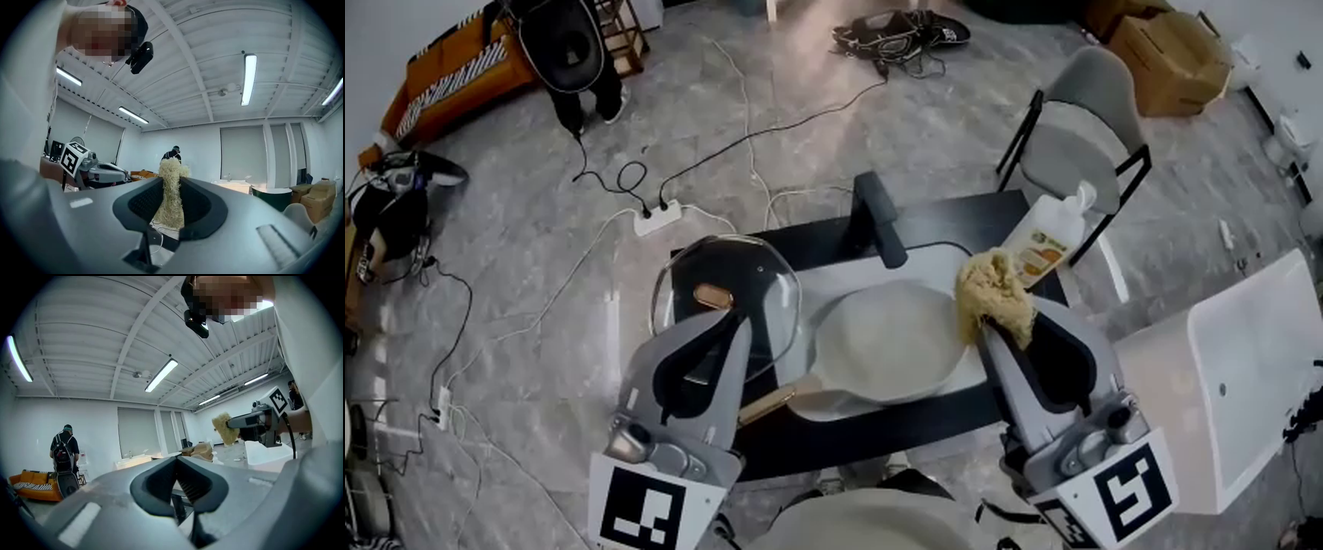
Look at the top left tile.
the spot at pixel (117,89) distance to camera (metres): 1.76
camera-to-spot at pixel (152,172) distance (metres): 3.37
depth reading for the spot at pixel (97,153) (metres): 2.82
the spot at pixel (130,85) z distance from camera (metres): 1.73
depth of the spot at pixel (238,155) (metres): 2.13
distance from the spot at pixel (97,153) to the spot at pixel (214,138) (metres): 4.67
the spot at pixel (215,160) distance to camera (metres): 2.40
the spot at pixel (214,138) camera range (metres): 2.61
